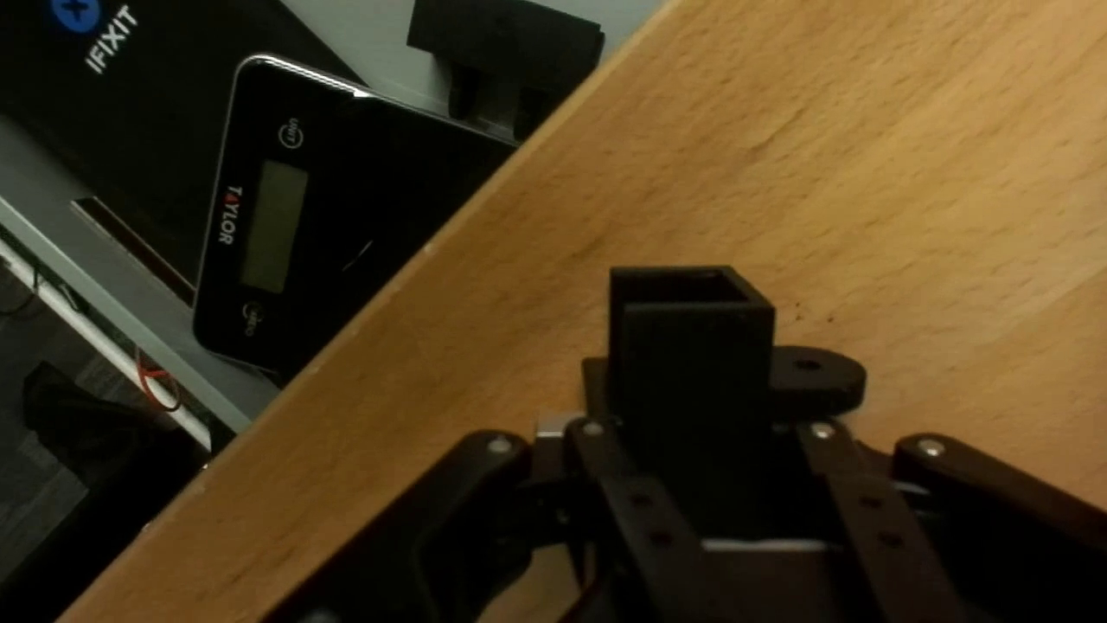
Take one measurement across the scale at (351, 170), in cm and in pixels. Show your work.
Real span: about 14.5 cm
Opposite edges: (284, 374), (380, 96)
Span in pixels = sqrt((380 - 284)^2 + (374 - 96)^2) = 294 px
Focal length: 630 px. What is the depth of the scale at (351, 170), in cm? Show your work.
Depth = focal length * real span / span in pixels = 630 * 14.5 / 294 = 31.1 cm
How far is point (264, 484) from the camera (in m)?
0.204
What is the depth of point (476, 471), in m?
0.111
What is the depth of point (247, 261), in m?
0.301
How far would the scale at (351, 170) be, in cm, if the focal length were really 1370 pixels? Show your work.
Depth = focal length * real span / span in pixels = 1370 * 14.5 / 294 = 67.6 cm
